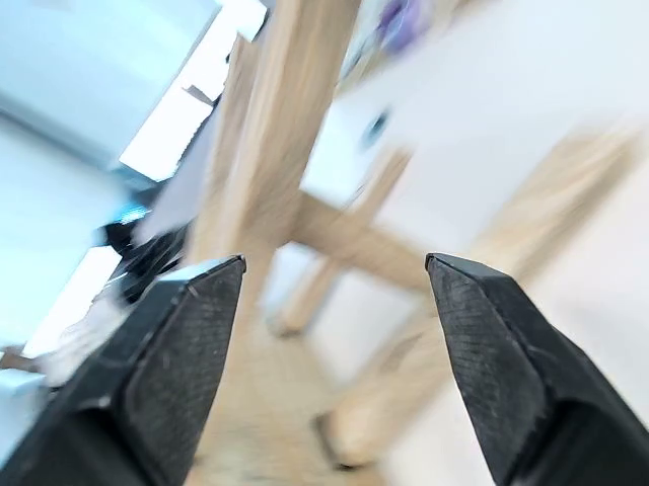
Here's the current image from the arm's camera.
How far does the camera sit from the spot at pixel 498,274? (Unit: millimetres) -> I'd say 73 mm.
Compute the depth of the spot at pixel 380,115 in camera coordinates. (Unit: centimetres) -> That's 44.4 cm.
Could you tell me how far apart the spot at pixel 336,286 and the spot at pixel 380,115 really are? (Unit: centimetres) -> Roughly 27.8 cm.
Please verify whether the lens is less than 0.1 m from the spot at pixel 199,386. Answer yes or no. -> Yes.
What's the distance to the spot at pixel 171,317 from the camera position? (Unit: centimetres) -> 6.1 cm or so.
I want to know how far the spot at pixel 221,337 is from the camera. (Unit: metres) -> Roughly 0.084 m from the viewpoint.
